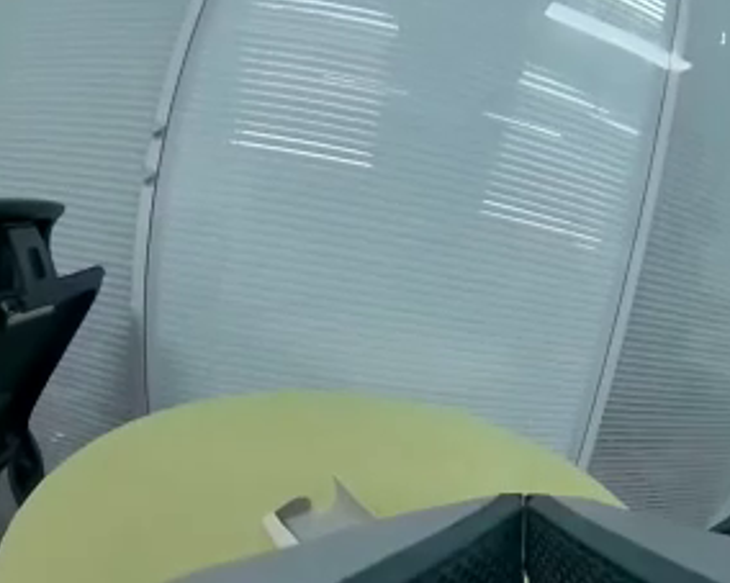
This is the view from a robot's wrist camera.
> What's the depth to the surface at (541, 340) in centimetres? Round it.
Seen from the camera, the surface at (541, 340) lies at a depth of 78 cm.
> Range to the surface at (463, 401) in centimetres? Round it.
The range from the camera to the surface at (463, 401) is 83 cm.
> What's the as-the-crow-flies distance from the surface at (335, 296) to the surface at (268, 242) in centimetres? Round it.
The direct distance between the surface at (335, 296) and the surface at (268, 242) works out to 18 cm.
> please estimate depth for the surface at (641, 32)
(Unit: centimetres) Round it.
Along the camera's viewing axis, the surface at (641, 32) is 66 cm out.
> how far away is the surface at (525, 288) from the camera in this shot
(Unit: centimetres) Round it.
The surface at (525, 288) has a depth from the camera of 77 cm.
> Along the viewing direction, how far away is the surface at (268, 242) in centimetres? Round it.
From the lens, the surface at (268, 242) is about 84 cm away.
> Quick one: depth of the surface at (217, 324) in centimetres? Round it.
Seen from the camera, the surface at (217, 324) lies at a depth of 88 cm.
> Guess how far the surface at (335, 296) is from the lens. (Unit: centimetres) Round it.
Looking through the camera, the surface at (335, 296) is about 84 cm away.
